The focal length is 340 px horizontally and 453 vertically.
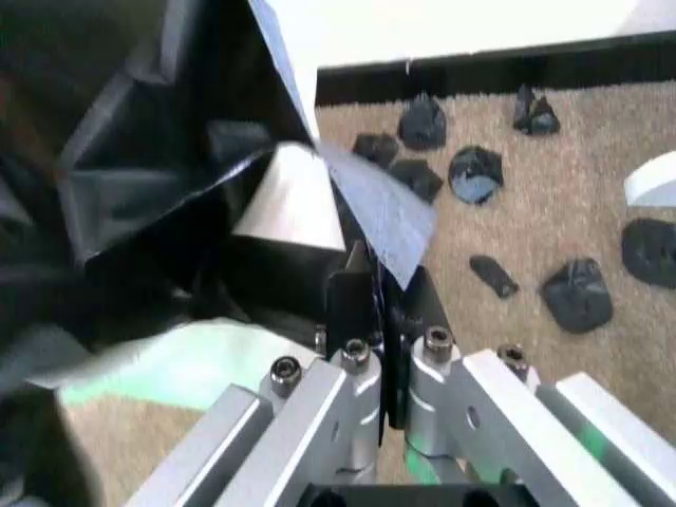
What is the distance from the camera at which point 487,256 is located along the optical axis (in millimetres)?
398

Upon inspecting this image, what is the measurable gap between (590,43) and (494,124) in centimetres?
12.0

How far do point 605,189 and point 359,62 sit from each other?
0.324 meters

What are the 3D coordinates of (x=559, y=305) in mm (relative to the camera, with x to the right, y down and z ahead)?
(240, 42, 358)

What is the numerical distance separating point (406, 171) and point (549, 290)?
0.198m

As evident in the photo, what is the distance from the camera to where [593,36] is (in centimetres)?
40.0

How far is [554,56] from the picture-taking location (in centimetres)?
42.0

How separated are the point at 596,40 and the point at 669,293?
0.750 feet

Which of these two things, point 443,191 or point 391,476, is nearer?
point 391,476

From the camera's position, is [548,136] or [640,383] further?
[548,136]

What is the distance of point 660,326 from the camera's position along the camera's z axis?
0.330 meters

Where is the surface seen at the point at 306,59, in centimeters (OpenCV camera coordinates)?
(-3.6, -20.6, 49.1)

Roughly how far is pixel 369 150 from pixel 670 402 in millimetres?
376

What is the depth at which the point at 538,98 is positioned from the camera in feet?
1.462

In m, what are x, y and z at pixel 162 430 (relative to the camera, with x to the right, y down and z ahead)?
(-0.209, 0.164, 0.421)

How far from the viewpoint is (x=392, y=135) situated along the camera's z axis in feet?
1.595

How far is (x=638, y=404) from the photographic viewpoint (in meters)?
0.315

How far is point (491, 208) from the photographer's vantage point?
41.6 centimetres

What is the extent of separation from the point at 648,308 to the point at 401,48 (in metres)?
0.351

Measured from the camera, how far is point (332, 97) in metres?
0.527
